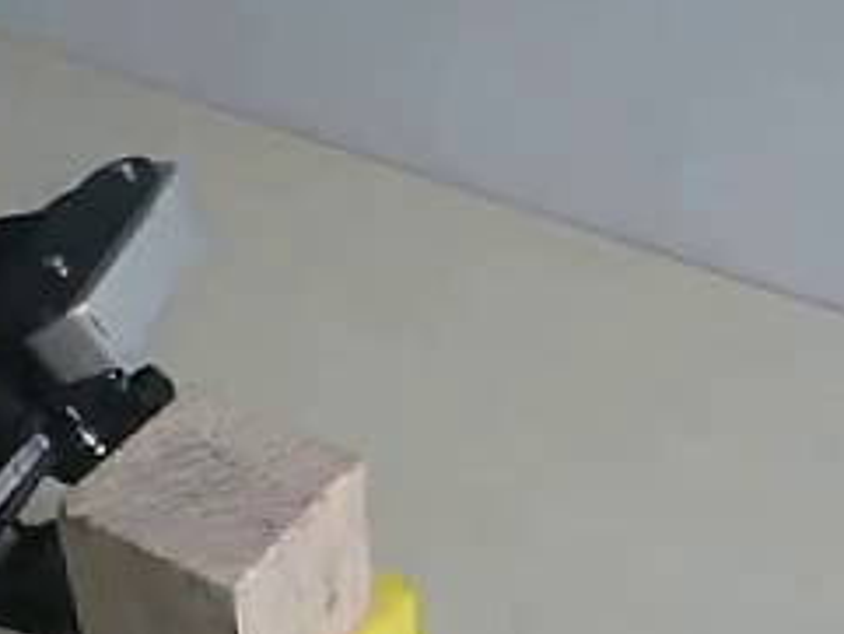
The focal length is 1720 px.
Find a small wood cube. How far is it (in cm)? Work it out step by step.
Position in the image: (215, 541)
Edges: (83, 487), (356, 623)
Span in the image = sqrt((356 - 83)^2 + (623 - 487)^2) = 305 px
True span: about 7.1 cm
Distance = focal length * true span / span in the image = 1720 * 7.1 / 305 = 40.0 cm
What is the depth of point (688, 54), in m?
0.715
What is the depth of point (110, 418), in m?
0.457
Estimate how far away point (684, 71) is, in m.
0.720
